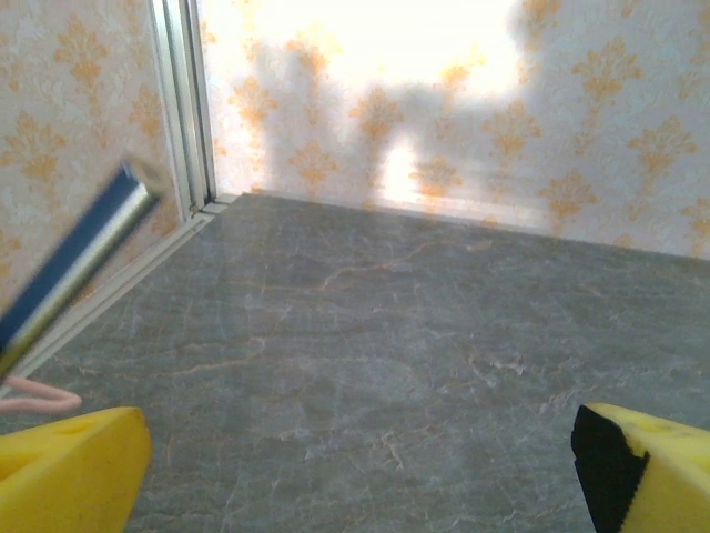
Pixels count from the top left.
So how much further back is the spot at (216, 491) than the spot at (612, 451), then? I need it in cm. 13.2cm
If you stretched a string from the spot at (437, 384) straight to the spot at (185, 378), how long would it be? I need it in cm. 15.7cm
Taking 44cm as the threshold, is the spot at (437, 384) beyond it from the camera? no
